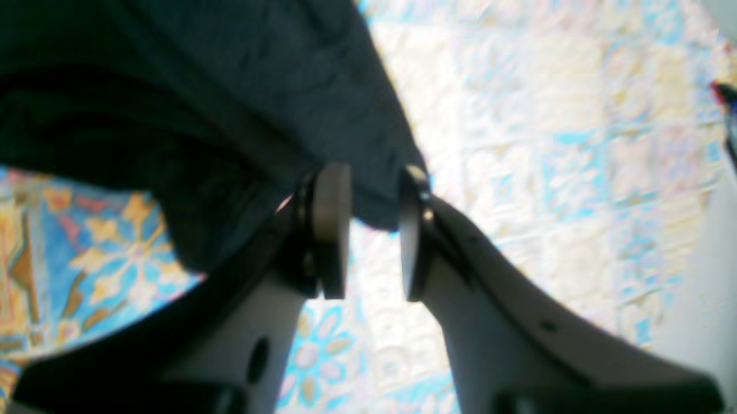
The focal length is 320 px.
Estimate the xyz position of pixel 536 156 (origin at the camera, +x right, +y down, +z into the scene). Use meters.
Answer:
(0.155, -0.047, 0.289)

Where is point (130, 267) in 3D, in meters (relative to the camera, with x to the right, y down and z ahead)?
(-0.136, 0.034, 0.180)

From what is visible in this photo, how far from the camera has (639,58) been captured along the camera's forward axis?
0.346m

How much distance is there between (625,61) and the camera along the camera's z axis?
33.6 cm

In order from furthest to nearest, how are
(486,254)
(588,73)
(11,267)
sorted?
(588,73)
(11,267)
(486,254)

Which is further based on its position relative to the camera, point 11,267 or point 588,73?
point 588,73

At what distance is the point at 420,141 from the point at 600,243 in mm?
226

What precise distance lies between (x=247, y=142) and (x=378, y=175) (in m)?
0.082

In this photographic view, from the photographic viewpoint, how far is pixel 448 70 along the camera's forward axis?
257 millimetres

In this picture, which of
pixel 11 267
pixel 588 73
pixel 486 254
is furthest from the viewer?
pixel 588 73

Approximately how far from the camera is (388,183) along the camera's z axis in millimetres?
202

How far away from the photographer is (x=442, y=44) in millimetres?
255

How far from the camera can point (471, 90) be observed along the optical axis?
0.867ft

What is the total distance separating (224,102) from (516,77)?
0.798 ft

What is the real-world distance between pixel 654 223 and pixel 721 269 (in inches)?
6.65

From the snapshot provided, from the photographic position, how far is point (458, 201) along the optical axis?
0.259 metres

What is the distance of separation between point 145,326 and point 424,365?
0.767 ft

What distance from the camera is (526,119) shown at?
28.5 cm

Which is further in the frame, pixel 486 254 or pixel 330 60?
pixel 330 60

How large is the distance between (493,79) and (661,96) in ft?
0.809

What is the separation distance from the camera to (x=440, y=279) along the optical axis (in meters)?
0.087

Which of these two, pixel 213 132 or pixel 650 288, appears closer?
pixel 213 132

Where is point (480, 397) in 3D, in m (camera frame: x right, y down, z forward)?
(0.025, 0.043, 0.071)
